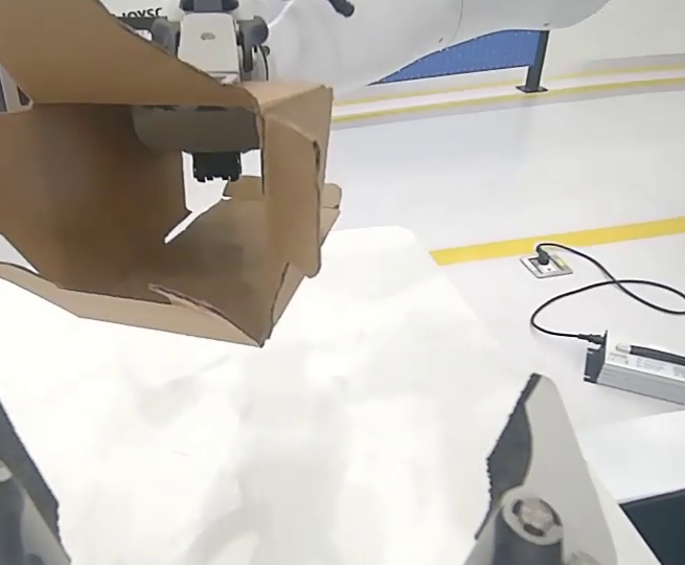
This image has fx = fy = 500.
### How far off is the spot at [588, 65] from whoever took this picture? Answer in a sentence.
I'd estimate 353cm.

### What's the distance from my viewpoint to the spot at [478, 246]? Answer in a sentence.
I'd say 186cm.

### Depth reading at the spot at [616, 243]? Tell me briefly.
Depth: 185cm.

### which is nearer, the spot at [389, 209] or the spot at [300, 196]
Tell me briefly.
Should be the spot at [300, 196].

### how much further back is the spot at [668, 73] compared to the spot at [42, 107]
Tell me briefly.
333cm, approximately.

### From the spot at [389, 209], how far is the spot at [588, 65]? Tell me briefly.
Looks like 222cm.

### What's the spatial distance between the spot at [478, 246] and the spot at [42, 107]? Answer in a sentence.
They're about 179cm apart.

